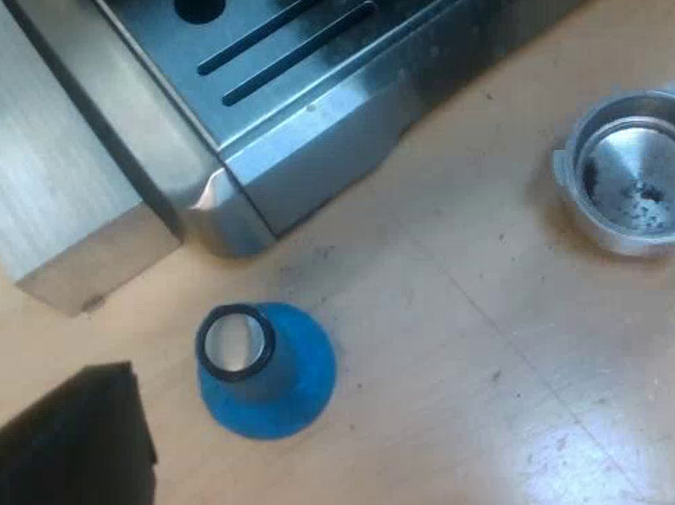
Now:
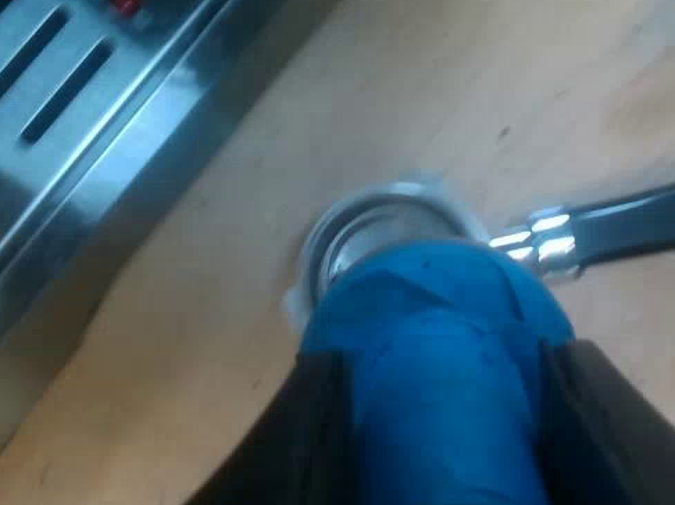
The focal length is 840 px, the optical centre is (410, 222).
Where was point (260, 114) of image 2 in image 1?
[547, 45]
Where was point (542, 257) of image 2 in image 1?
out of view
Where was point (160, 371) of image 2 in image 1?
[425, 212]
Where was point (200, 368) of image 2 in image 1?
[456, 218]
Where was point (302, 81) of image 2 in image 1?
[585, 28]
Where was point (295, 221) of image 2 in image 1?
[556, 129]
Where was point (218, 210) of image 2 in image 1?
[497, 107]
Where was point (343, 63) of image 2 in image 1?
[622, 22]
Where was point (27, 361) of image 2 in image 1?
[351, 148]
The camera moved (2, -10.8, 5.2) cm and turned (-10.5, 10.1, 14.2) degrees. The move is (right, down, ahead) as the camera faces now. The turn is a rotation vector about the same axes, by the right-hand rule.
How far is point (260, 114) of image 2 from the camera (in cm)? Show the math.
Same point in image 1: (547, 45)
Lens distortion: small
With the camera's turn undone = (547, 45) rotated by (10.5, -10.1, -14.2) degrees = (333, -132)
Parallax in y = -132 - 114 = -246 px
Pixels from centre = -132 - 222 = -354 px
Depth = (focal length × move down - pixels from centre × move ahead) / parallax = (840 × (-10.8) - (-354) × 5.2) / (-246) = (-9072 - (-1840.8)) / (-246) = -7231.2 / (-246) = 29.4 cm
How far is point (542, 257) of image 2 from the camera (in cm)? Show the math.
Same point in image 1: out of view, so can't triangulate
Depth ≈ 27.7 cm
